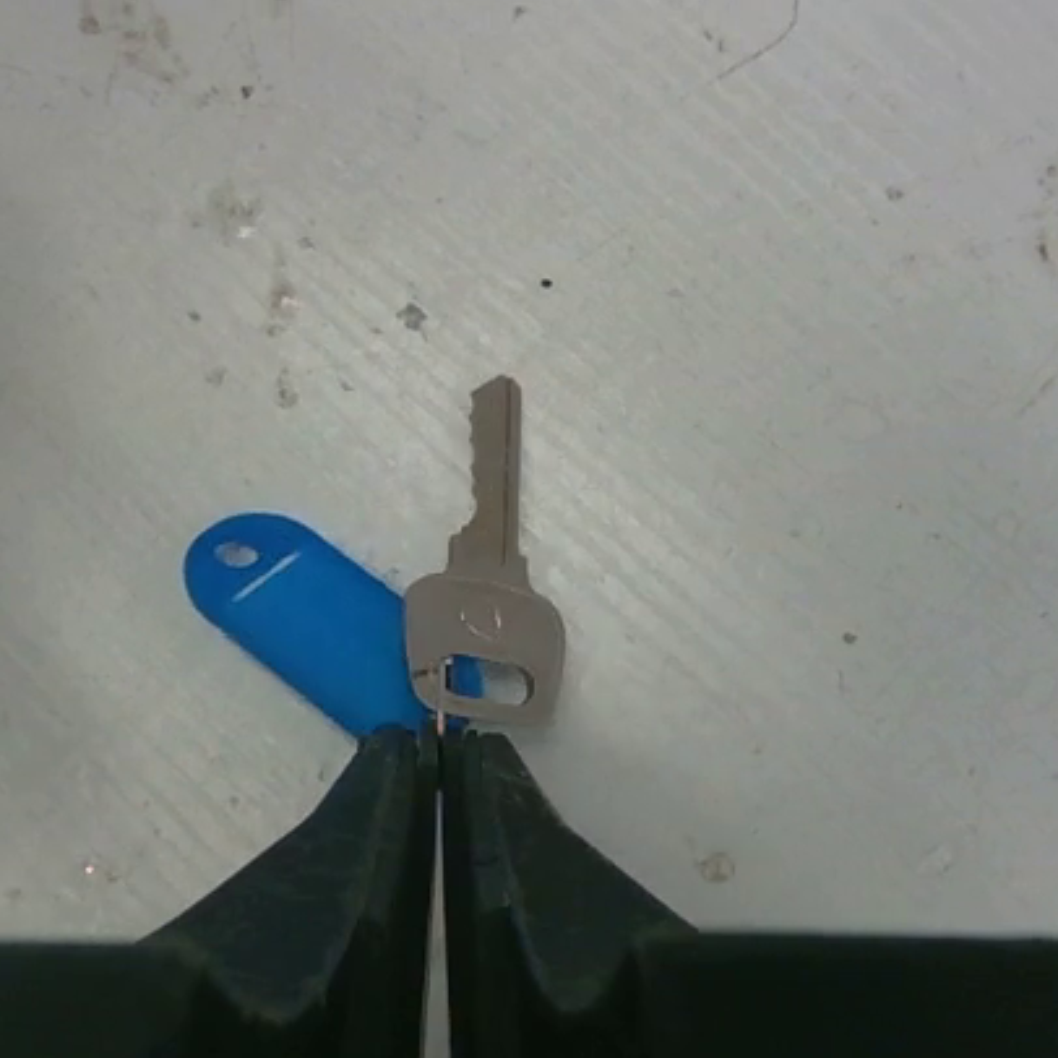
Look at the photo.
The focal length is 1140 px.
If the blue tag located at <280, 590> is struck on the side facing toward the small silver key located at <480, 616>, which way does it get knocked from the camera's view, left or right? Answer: left
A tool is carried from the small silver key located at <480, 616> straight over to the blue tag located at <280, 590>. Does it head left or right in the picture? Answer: left
